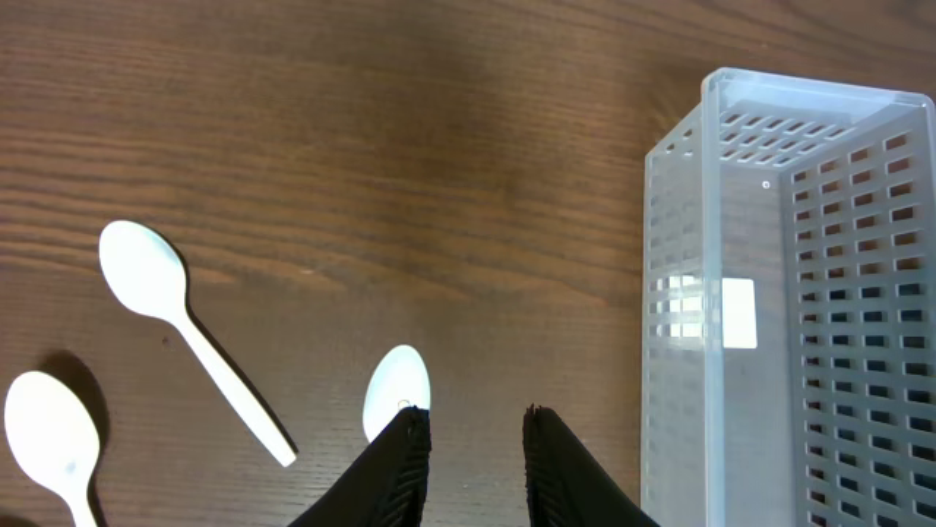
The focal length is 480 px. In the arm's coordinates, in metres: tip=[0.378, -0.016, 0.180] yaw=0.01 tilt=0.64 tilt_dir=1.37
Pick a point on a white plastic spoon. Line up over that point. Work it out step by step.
White plastic spoon: at (53, 439)
Going straight down, the gripper lands at: (420, 375)
Offset right in the image ≈ -0.187 m
Offset up in the image ≈ -0.033 m
Image right, in the arm's axes = (cos(yaw), sin(yaw)) = (cos(0.01), sin(0.01)) = (1.000, 0.010)
Image up, in the arm's axes = (-sin(yaw), cos(yaw)) = (-0.010, 1.000)
Move = offset right × image right + offset up × image up = -0.187 × (1.000, 0.010) + (-0.033) × (-0.010, 1.000) = (-0.187, -0.035) m
New position = tip + move = (0.378, -0.016) + (-0.187, -0.035) = (0.191, -0.051) m
Length of the move = √((-0.187)² + (-0.035)²) = 0.190 m
Lined up already (within 0.02 m)? 0.190 ≥ 0.02, so no
